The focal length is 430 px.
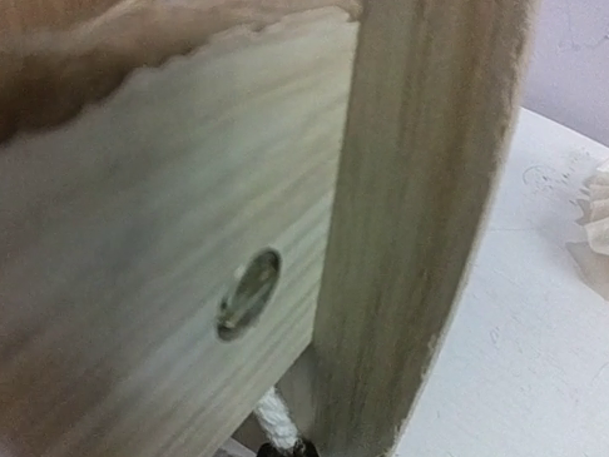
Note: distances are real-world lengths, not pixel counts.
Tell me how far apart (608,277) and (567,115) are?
0.953 feet

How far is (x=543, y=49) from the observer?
41.3 cm

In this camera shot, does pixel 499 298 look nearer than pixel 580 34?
Yes

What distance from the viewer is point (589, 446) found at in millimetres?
128

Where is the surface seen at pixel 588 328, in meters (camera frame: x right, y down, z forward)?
(0.142, 0.049, 0.178)

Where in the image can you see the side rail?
(152, 323)

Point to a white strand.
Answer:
(276, 420)

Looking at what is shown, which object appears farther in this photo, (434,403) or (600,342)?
(600,342)

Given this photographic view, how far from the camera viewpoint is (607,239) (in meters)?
0.20

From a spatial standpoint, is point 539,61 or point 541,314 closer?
point 541,314

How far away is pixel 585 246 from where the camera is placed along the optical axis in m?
0.23

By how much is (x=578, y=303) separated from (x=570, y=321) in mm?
16

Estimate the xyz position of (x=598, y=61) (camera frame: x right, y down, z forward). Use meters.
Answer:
(0.322, -0.184, 0.369)

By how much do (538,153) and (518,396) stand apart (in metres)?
0.26

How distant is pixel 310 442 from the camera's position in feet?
0.28

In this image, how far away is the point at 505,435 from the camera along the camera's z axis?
0.14 meters

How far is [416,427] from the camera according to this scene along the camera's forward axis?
0.14m

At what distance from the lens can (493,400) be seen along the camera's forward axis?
0.15 meters

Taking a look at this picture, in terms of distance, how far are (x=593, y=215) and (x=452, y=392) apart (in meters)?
0.18
